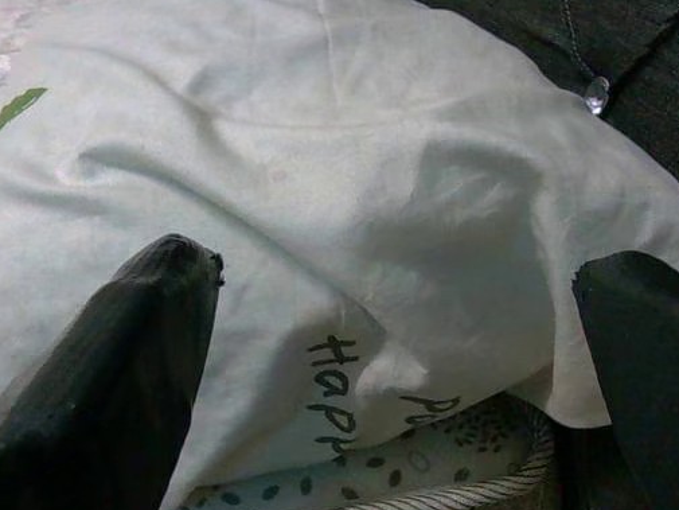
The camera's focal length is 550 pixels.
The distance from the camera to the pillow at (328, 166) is one hundred eighty-nine millimetres.
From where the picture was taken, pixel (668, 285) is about seventy-nine millimetres away.
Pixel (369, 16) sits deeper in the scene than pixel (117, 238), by seventy-one millimetres.
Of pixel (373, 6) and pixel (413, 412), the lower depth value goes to pixel (413, 412).
